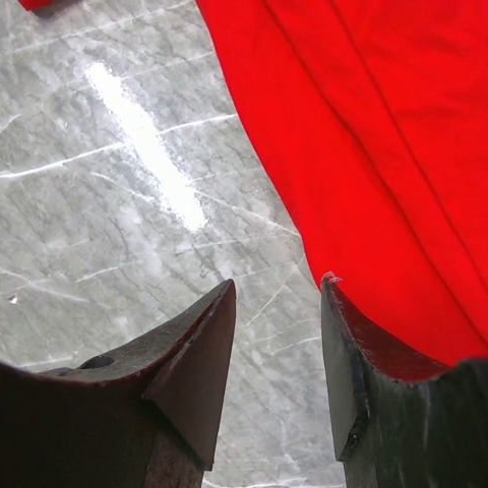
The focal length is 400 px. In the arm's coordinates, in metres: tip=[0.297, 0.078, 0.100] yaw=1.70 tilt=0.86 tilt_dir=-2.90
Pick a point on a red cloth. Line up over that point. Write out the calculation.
Red cloth: pixel (428, 134)
Going straight down, the gripper lands at: (302, 269)
Gap right in the picture ≈ 0.071 m
Gap up in the picture ≈ 0.076 m
Picture right, in the arm's axes = (cos(yaw), sin(yaw)) = (cos(1.70), sin(1.70)) = (-0.129, 0.992)
Picture up, in the arm's axes = (-sin(yaw), cos(yaw)) = (-0.992, -0.129)
Move = gap right × picture right + gap up × picture up = 0.071 × (-0.129, 0.992) + 0.076 × (-0.992, -0.129) = (-0.085, 0.061) m
Goal = tip + move = (0.297, 0.078) + (-0.085, 0.061) = (0.212, 0.139) m
Distance to move = √((-0.085)² + 0.061²) = 0.105 m
Lined up already (within 0.02 m)? 0.105 ≥ 0.02, so no
